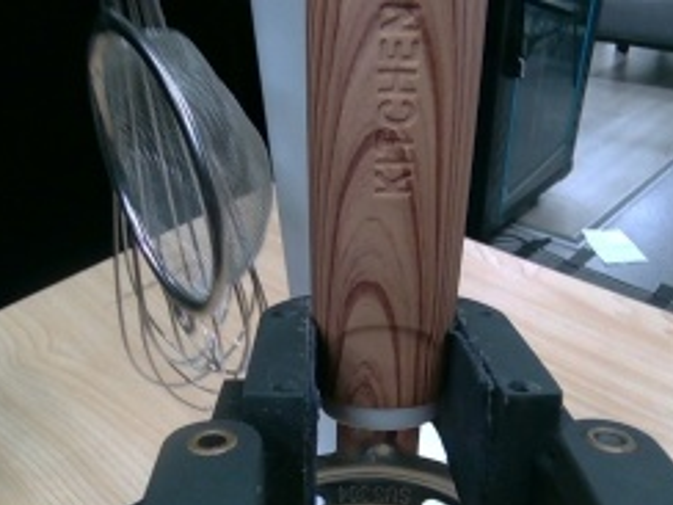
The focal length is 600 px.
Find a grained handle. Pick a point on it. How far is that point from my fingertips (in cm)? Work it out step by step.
Where the fingertips would meet: at (390, 366), depth ≈ 11.2 cm
Grained handle: at (395, 180), depth ≈ 8.5 cm
Forward = object depth - fingertip depth = 8.5 - 11.2 = -2.7 cm
Right of the fingertips ≈ -0.1 cm
Down from the fingertips ≈ -2.8 cm
Distance = sqrt(forward^2 + right^2 + down^2) = sqrt((-2.7)^2 + (-0.1)^2 + (-2.8)^2) = 3.9 cm
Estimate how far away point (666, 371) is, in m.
0.424
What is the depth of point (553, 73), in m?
1.684
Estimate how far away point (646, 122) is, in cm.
253.7
